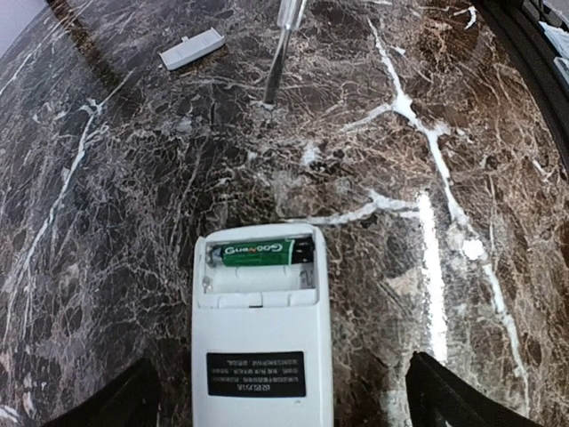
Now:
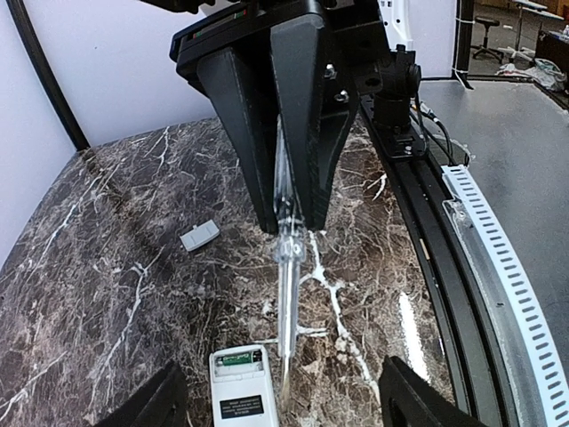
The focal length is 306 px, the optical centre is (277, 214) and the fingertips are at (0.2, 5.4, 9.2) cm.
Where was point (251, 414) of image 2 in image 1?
[275, 394]
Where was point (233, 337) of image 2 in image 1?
[241, 211]
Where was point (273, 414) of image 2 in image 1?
[326, 397]
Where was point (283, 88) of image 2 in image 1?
out of view
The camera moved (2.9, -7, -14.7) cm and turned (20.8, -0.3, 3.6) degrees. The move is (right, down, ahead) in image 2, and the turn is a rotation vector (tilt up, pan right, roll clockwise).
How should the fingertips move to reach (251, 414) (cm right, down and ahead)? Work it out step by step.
Same point in image 1: (275, 394)
Lens distortion: too large to triangulate
Estimated depth ≈ 21.5 cm
Right of the camera ≈ -2.1 cm
Down from the camera ≈ 16.5 cm
Offset = (right, down, depth) − fingertips = (-2.1, 16.5, 21.5) − (0.2, 5.4, 9.2) = (-2.3, 11.1, 12.3) cm
Between the fingers? no
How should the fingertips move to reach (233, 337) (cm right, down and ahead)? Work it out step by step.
Same point in image 1: (241, 211)
Lens distortion: too large to triangulate
Estimated depth ≈ 28.6 cm
Right of the camera ≈ -4.4 cm
Down from the camera ≈ 12.2 cm
Offset = (right, down, depth) − fingertips = (-4.4, 12.2, 28.6) − (0.2, 5.4, 9.2) = (-4.6, 6.8, 19.4) cm
Between the fingers? no
